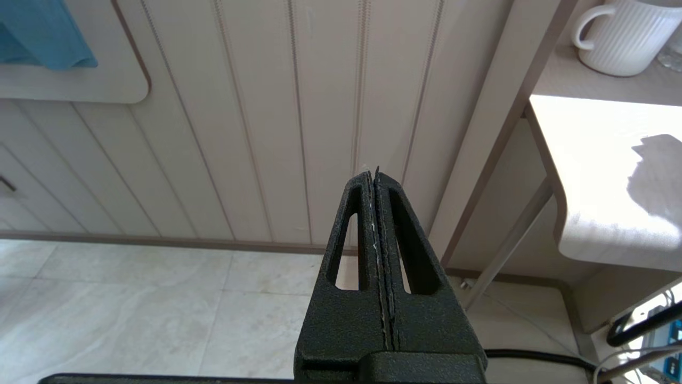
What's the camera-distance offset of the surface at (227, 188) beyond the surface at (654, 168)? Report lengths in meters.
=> 0.548 m
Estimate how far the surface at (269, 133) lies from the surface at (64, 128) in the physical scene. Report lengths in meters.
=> 0.479 m
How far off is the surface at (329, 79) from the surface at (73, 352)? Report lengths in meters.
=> 0.995 m
